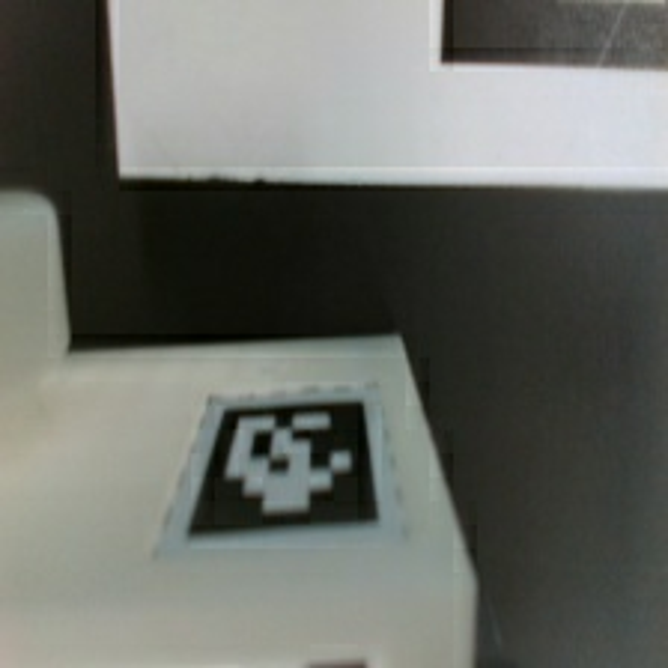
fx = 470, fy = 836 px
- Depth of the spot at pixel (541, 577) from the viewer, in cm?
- The estimated depth of the spot at pixel (541, 577) from the camera is 9.3 centimetres.
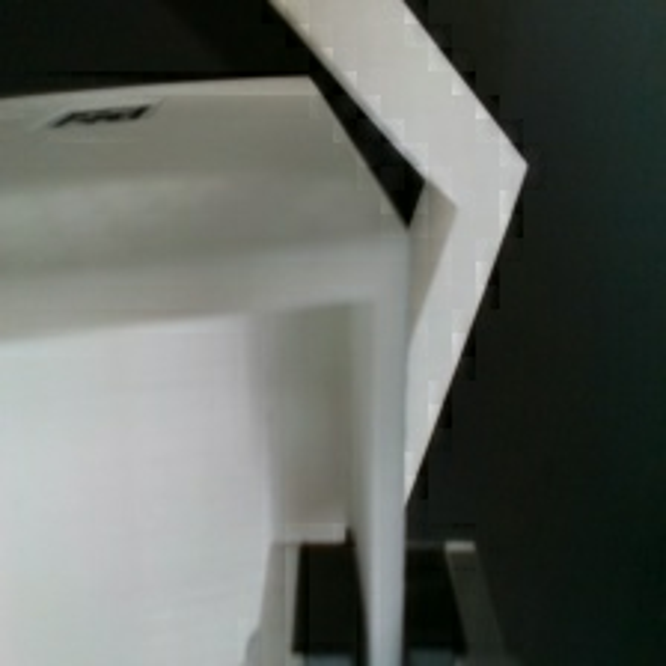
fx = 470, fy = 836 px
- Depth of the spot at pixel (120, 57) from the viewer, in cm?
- The estimated depth of the spot at pixel (120, 57) from the camera is 15.8 centimetres.
